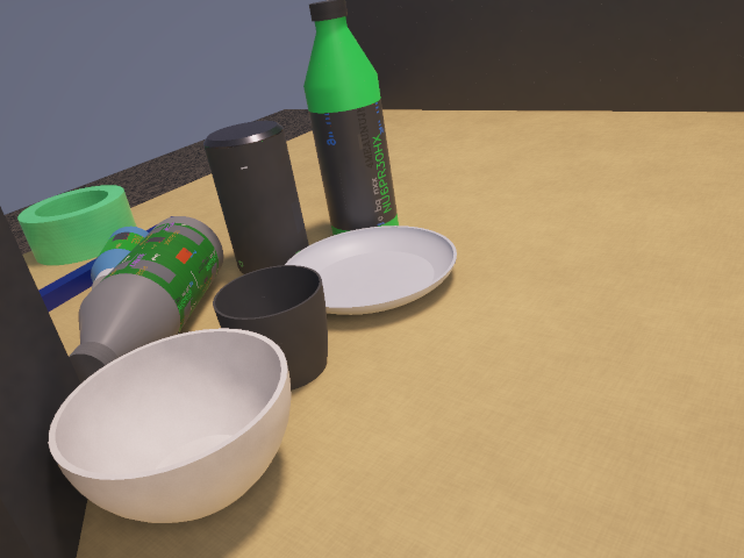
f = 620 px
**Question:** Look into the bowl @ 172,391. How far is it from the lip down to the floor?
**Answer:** 2.1 in

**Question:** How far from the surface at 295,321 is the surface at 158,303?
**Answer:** 4.5 in

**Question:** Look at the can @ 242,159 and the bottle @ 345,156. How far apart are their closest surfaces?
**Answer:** 1.1 in

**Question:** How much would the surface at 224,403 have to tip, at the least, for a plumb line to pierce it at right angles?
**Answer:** 51°

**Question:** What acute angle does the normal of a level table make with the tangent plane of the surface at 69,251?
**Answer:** 0°

